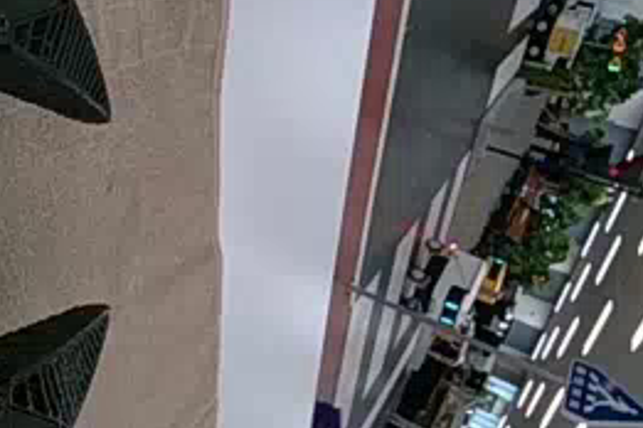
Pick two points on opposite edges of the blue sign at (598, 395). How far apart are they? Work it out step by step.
Real span ≈ 42.1 cm
Edges: (567, 389), (639, 404)
Apparent span = √((639 - 567)² + (404 - 389)²) = 74 px
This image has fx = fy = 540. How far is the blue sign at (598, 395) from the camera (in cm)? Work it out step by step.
Distance from the camera = focal length × real span / apparent span = 540 × 42.1 / 74 = 307.2 cm
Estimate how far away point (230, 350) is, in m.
0.506
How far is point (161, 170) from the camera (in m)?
0.325
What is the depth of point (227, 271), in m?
0.445
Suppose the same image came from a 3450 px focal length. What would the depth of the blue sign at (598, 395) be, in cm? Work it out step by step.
Distance from the camera = focal length × real span / apparent span = 3450 × 42.1 / 74 = 1962.8 cm
